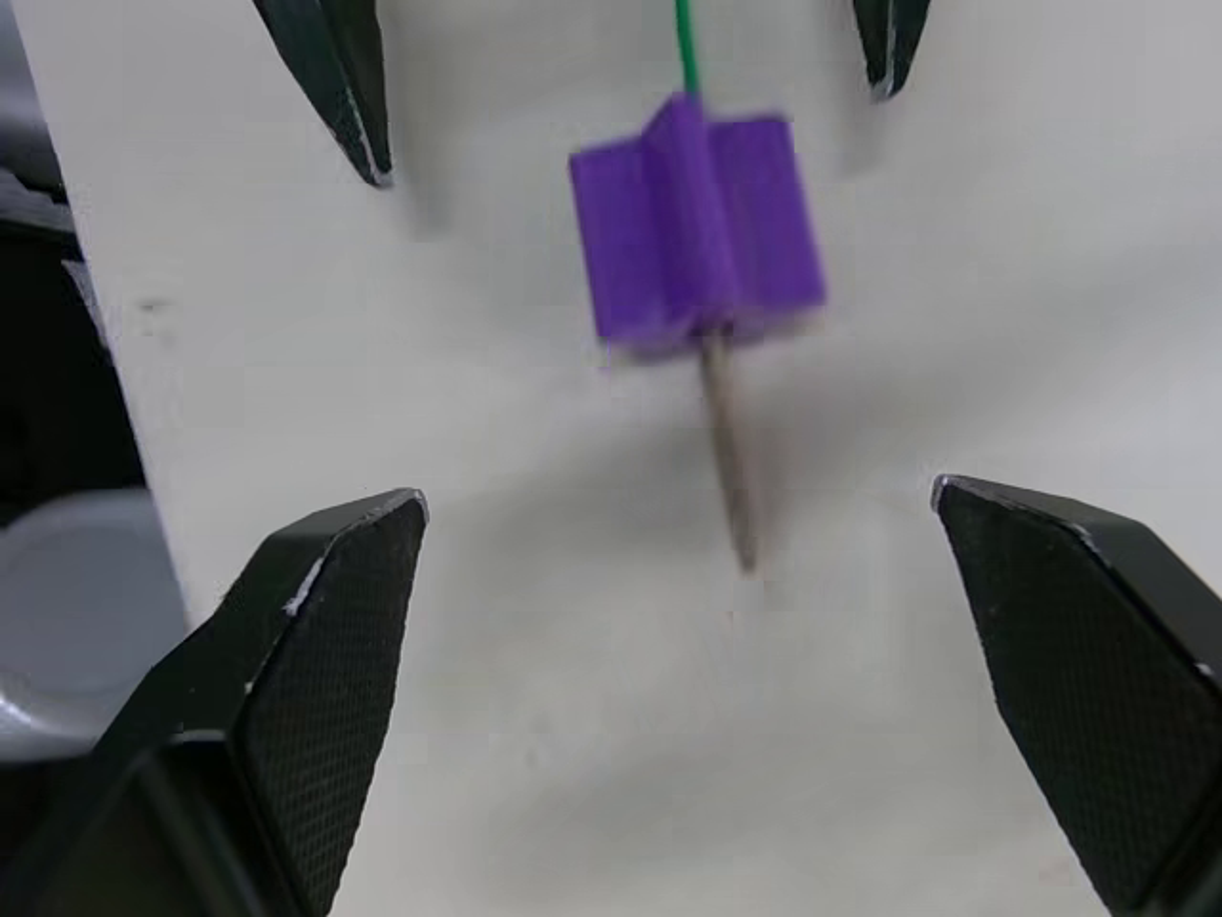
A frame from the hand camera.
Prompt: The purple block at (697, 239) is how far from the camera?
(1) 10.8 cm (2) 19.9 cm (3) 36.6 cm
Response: 1

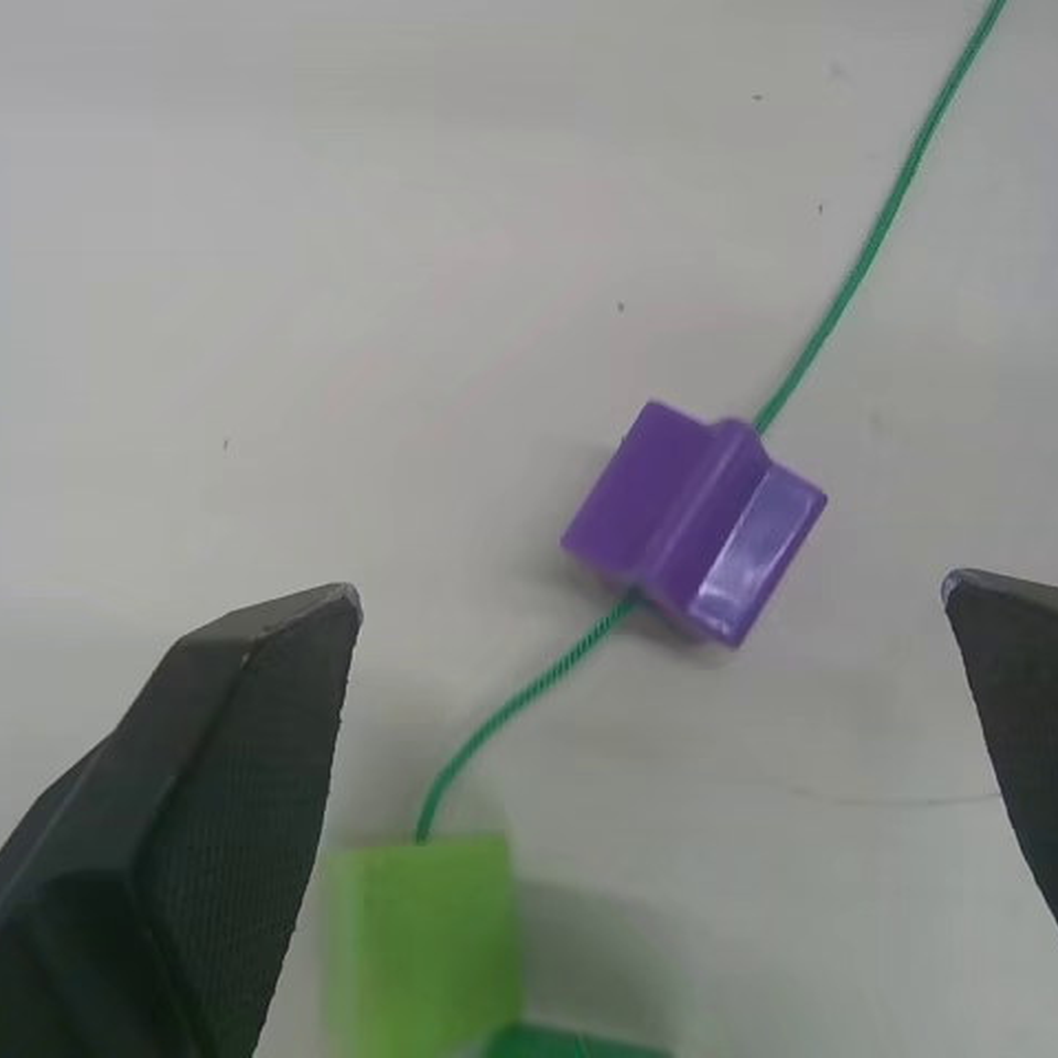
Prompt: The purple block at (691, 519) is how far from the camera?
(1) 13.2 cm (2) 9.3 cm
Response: 1

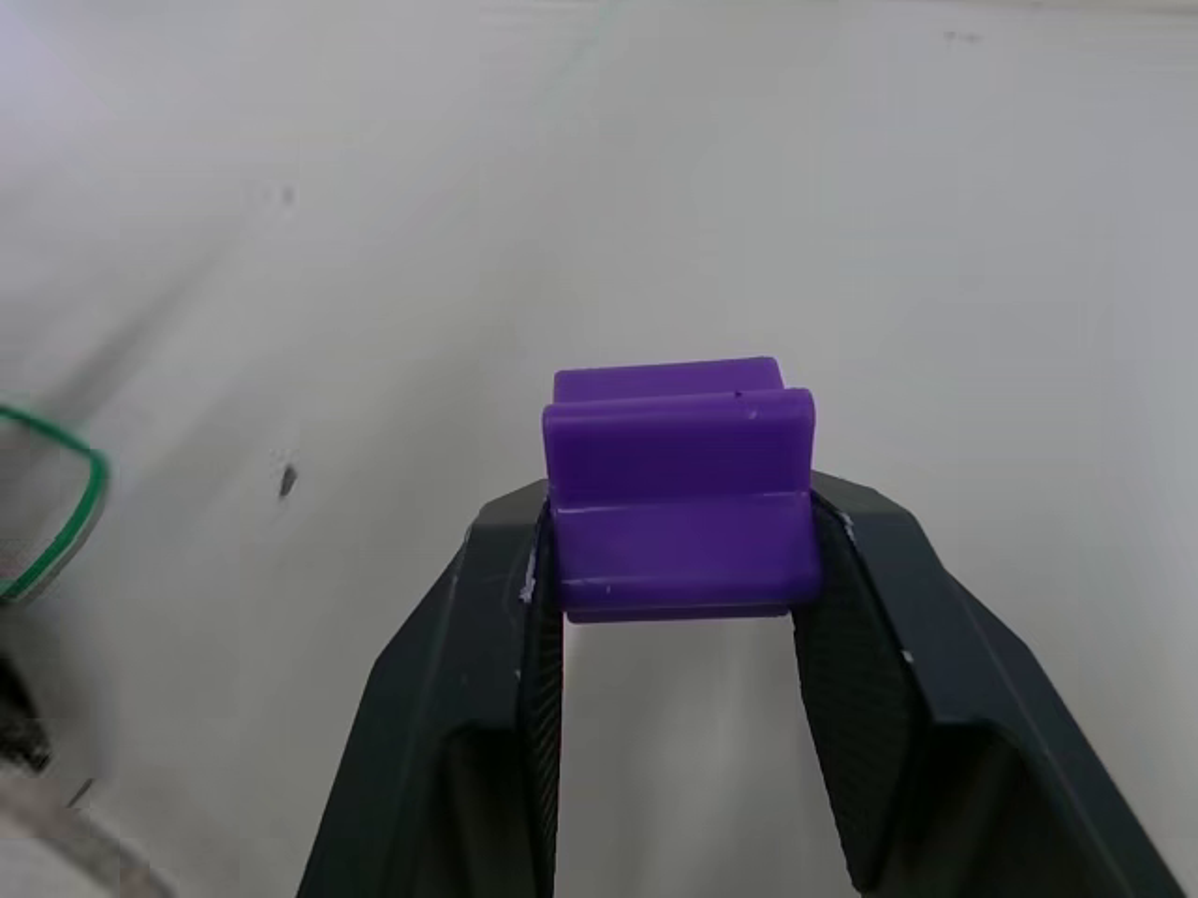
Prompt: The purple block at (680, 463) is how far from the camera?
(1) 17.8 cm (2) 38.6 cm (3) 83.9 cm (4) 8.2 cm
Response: 4

